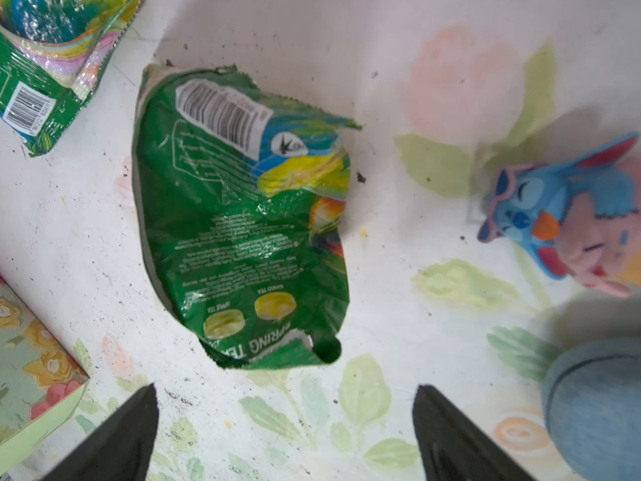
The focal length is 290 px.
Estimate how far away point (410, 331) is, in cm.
15.5
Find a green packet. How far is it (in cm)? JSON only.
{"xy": [240, 174], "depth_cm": 10.7}
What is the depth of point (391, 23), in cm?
11.8
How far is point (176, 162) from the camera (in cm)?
11.2
